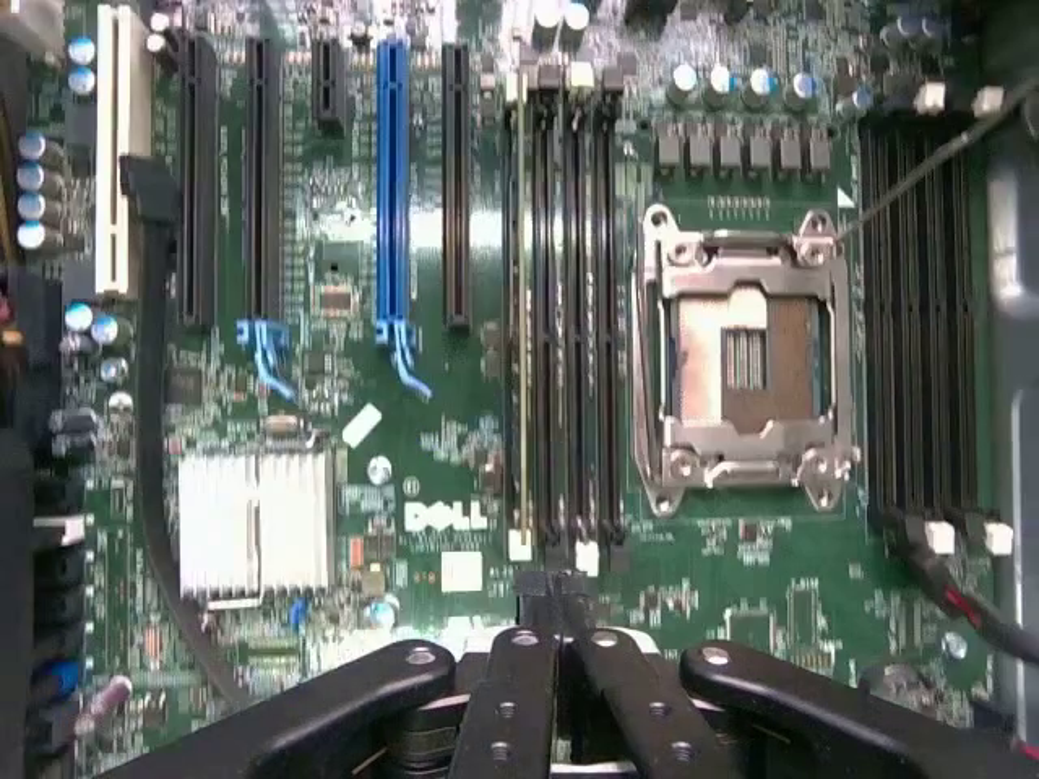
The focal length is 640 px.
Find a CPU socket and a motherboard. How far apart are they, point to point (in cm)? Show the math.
CPU socket: at (741, 352), depth ≈ 21.4 cm
Motherboard: at (531, 292), depth ≈ 21.0 cm
Offset in the image plane ≈ 7.3 cm
Depth offset = 21.4 − 21.0 = 0.4 cm
Distance = √(offset in the image plane² + depth offset²) = √(7.3² + 0.4²) = 7.3 cm
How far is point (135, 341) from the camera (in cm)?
19.3
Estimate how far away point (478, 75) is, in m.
0.212
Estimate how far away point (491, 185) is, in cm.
21.1
